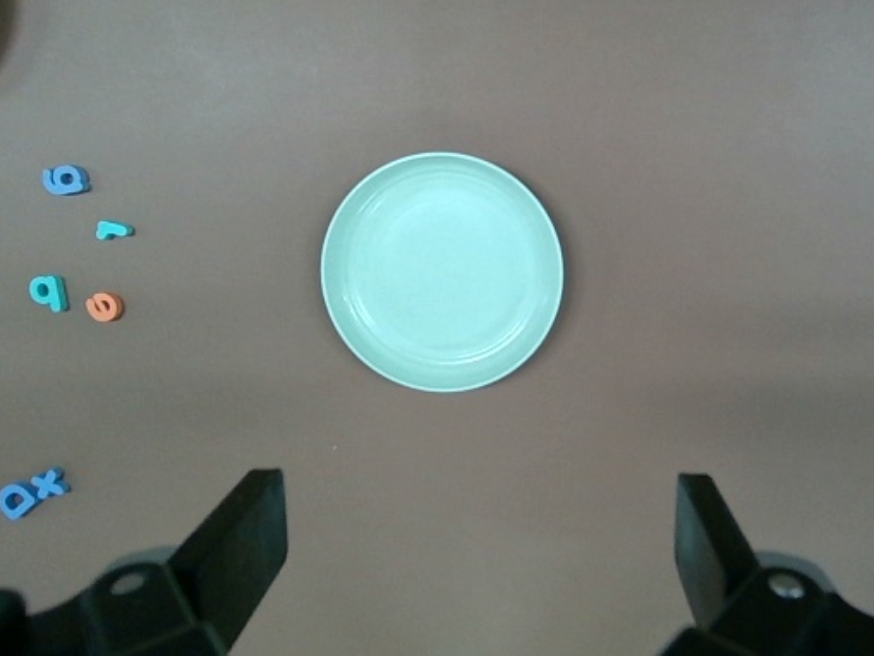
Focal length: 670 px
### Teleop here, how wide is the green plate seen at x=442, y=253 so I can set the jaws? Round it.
That'd be about 20 cm.

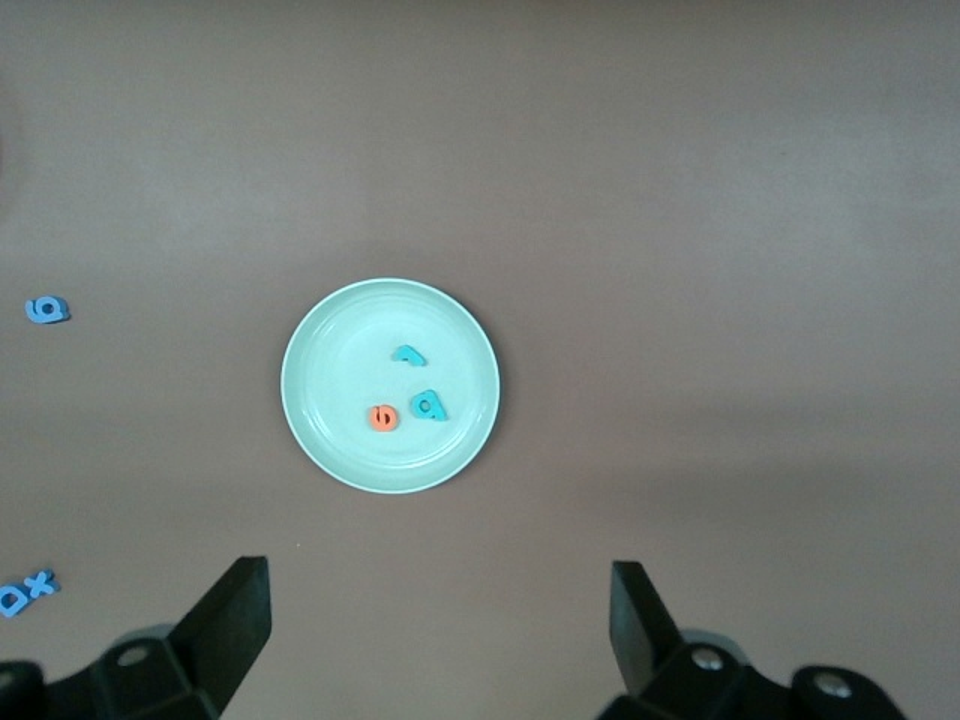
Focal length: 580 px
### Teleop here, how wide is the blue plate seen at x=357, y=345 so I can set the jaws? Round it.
That'd be about 20 cm.

